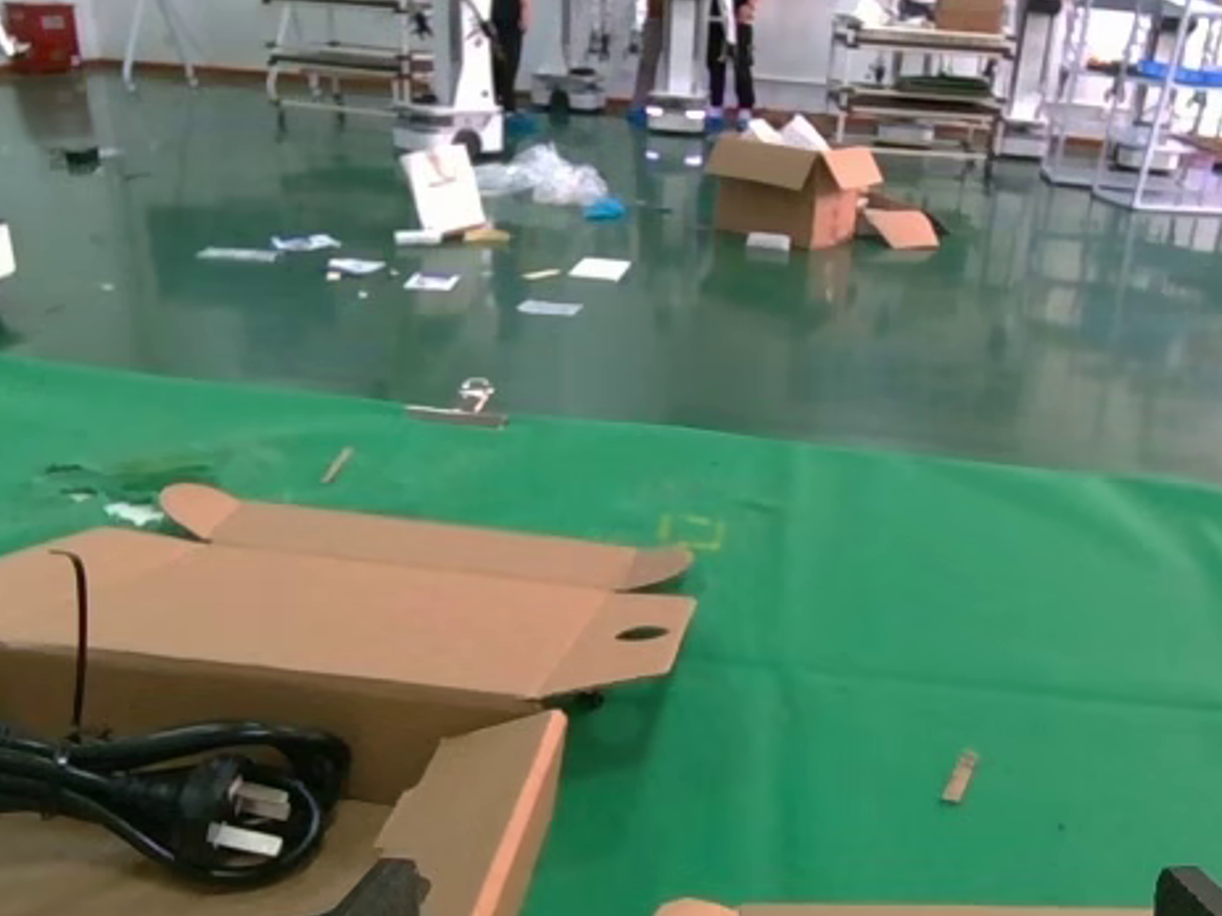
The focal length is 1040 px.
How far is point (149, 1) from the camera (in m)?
5.260
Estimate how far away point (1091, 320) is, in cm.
360.2
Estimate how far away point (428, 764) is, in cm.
39.9
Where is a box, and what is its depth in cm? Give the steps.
Pixel: (793, 191)
Endpoints: (719, 188), (856, 201)
Size in pixels = sqrt((856 - 719)^2 + (201 - 188)^2) = 138 px
True size ≈ 54.3 cm
Depth = focal length * true size / size in pixels = 1040 * 54.3 / 138 = 409.2 cm
